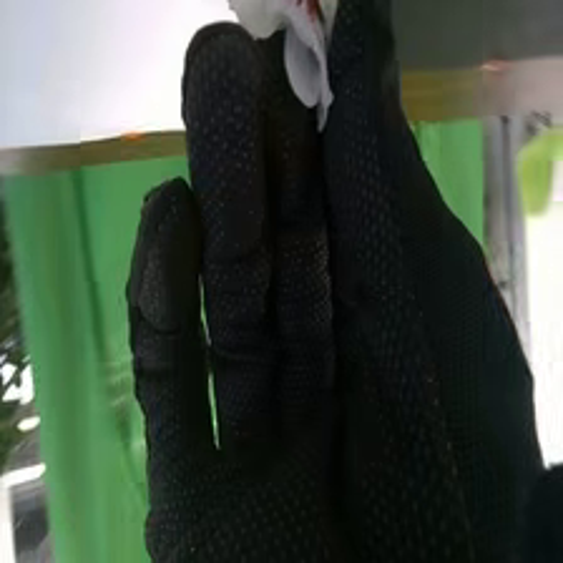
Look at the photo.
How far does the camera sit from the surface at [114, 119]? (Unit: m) 0.290
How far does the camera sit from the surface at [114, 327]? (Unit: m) 1.078
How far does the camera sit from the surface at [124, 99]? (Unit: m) 0.267
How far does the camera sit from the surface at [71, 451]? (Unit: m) 1.038
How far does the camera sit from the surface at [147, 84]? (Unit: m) 0.256
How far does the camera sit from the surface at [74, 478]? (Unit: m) 1.041
